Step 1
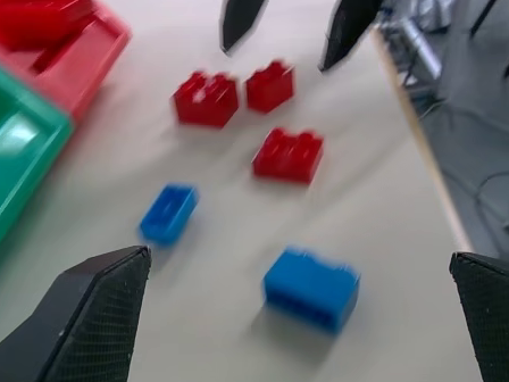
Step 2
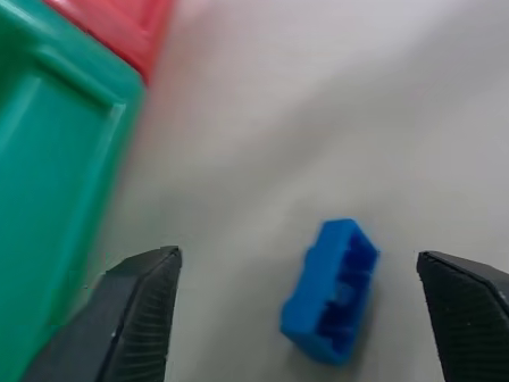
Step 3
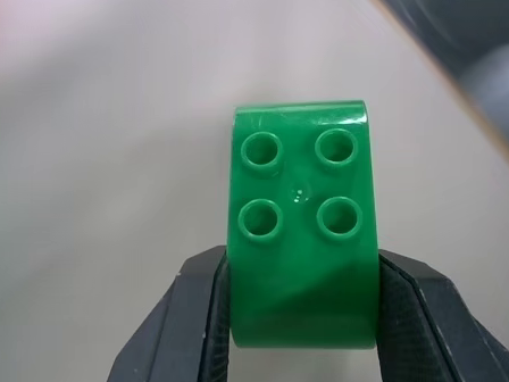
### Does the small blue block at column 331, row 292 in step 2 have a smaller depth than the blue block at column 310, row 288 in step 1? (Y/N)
Y

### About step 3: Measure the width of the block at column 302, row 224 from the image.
2.9 cm

